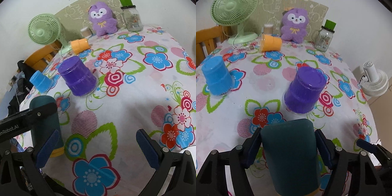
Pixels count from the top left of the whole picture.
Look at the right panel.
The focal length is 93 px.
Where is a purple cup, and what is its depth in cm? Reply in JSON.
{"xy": [305, 90], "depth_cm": 14.3}
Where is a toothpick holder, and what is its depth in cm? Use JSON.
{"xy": [268, 28], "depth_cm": 37.9}
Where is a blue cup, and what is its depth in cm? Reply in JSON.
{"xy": [217, 76], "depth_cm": 14.1}
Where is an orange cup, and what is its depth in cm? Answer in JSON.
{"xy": [271, 43], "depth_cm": 27.1}
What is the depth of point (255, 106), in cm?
18.6
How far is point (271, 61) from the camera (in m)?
0.277
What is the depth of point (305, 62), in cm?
31.3
